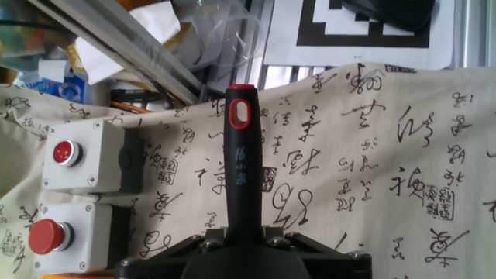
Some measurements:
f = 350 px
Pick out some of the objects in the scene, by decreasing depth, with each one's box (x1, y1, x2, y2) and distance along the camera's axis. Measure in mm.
1. clear plastic bag: [192, 0, 264, 67], 466 mm
2. white paper: [38, 60, 71, 83], 449 mm
3. white paper: [264, 0, 454, 70], 444 mm
4. white paper: [76, 2, 181, 84], 394 mm
5. grey box with red button: [41, 119, 144, 195], 378 mm
6. grey box with red button: [29, 203, 130, 274], 368 mm

